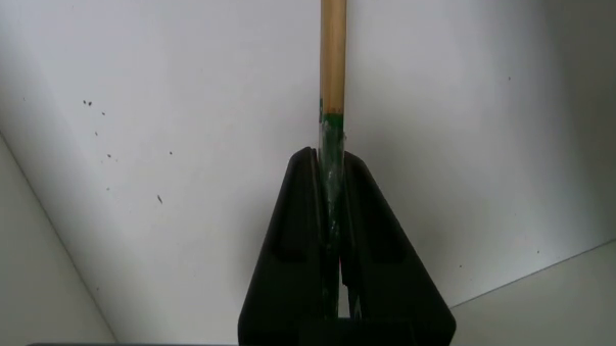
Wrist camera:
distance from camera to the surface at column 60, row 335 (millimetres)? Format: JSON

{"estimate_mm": 147}

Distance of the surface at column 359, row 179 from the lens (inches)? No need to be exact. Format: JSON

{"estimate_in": 4}

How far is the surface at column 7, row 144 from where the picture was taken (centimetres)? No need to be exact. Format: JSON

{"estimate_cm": 17}

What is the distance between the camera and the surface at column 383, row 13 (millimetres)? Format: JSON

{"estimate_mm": 166}

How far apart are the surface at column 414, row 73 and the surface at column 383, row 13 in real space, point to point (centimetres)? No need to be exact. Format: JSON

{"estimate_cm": 3}

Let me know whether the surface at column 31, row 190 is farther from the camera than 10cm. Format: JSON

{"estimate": true}

